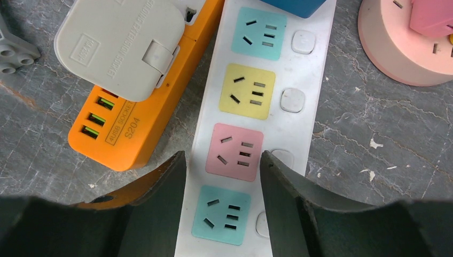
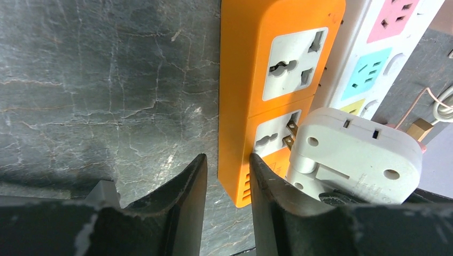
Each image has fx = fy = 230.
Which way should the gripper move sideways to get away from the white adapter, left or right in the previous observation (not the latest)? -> right
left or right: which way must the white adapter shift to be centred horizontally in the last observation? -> left
